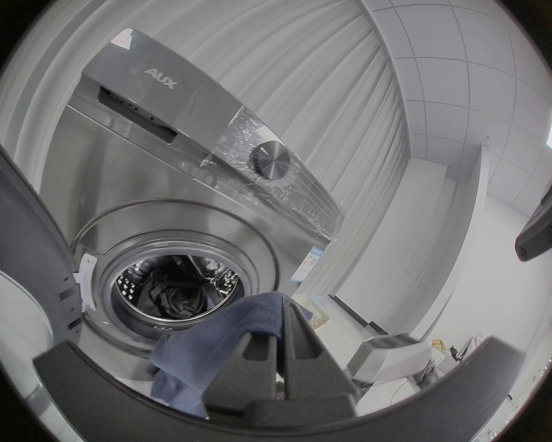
From the lens, point (x=216, y=250) is about twenty-five centimetres away.
The z-distance from the camera to the control knob seen at (x=270, y=159) is twenty-two centimetres.
Comparing point (x=335, y=148) with point (x=414, y=167), the nearer to the camera is point (x=335, y=148).
The camera's distance to point (x=378, y=324) is greater than its distance to point (x=381, y=150) by forty centimetres.
